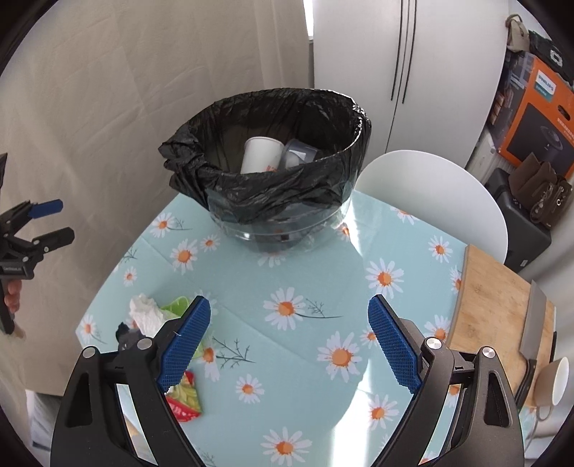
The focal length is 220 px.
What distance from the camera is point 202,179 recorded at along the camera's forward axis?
0.205m

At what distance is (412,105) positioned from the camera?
866 mm

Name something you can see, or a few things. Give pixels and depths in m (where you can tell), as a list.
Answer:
- mug [554, 381]
- white chair [431, 194]: 0.394 m
- knife [535, 327]
- white cup [259, 154]: 0.343 m
- orange box [535, 118]
- board [499, 309]

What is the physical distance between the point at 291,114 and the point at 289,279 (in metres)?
0.277

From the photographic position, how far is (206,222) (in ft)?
1.321

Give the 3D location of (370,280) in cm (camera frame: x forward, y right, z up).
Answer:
(31.7, 12.8, -6.3)

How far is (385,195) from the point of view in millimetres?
436

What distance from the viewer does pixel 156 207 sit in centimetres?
63.2

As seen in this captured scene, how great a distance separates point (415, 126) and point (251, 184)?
1203 mm

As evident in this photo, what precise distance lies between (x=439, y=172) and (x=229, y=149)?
42.6 cm

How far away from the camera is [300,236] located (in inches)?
11.78

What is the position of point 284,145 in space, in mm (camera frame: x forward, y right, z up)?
(362, -3, 163)

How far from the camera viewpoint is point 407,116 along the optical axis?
0.934 meters

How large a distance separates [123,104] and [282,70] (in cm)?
73.6

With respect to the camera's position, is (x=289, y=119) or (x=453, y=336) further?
(x=289, y=119)

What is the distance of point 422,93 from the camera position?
2.543 ft

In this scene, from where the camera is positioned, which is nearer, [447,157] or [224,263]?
[224,263]

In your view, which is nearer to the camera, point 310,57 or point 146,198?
point 146,198
